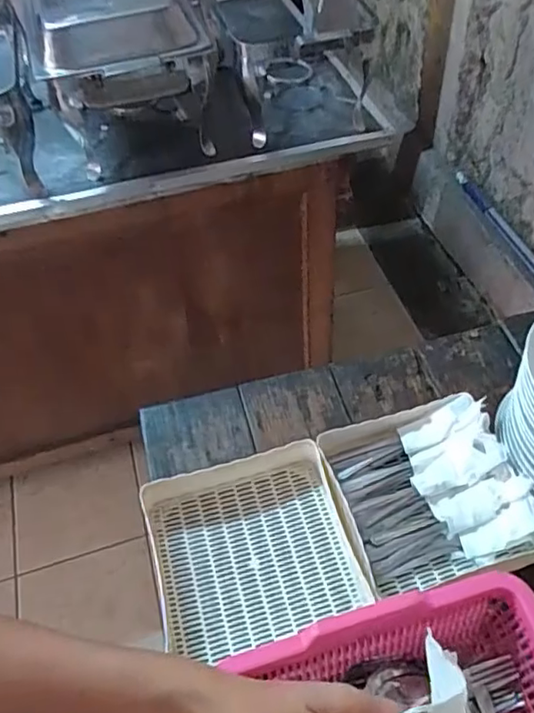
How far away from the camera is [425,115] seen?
205.5 centimetres

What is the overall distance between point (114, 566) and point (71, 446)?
0.976ft

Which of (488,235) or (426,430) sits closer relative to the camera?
(426,430)

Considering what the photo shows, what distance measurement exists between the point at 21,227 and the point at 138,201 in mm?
186

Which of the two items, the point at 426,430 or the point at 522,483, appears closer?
the point at 522,483

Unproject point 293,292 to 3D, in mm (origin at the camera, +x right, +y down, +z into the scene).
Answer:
(60, -138, 1281)

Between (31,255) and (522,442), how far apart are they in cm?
86.4

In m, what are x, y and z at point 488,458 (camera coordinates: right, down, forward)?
(0.261, 0.120, 0.682)

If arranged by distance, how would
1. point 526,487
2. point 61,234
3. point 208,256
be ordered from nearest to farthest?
point 526,487 → point 61,234 → point 208,256

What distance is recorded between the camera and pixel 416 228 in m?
1.972

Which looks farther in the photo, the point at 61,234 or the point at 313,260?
the point at 313,260

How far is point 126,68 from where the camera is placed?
0.859 m

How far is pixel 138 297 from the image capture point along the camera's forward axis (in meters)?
1.223

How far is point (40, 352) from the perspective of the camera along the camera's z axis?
128.1 cm

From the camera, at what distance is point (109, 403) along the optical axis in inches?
55.53

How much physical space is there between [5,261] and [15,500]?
2.153ft

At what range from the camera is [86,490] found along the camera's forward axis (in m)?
1.461

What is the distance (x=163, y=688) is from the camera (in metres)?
0.352

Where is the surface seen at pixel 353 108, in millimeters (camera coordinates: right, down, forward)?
(157, -443, 1058)

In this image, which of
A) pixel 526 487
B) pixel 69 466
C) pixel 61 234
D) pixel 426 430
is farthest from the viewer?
pixel 69 466

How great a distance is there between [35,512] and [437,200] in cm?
152.7

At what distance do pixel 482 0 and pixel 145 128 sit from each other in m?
1.099

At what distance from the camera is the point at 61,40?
0.852m
